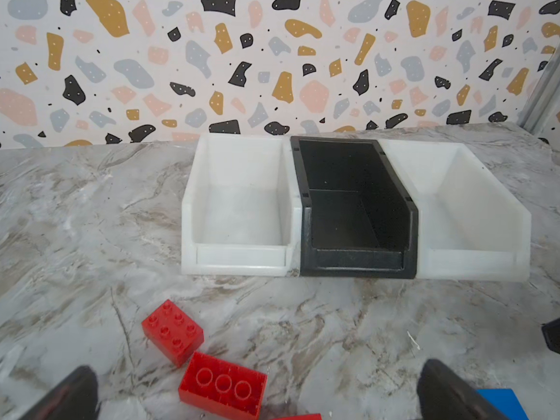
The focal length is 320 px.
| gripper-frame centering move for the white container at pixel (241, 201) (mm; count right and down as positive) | -16, 117 |
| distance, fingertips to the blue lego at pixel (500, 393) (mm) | 283 |
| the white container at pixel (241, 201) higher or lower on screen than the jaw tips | higher |
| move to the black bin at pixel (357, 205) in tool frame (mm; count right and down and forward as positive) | 148, 124, 344 |
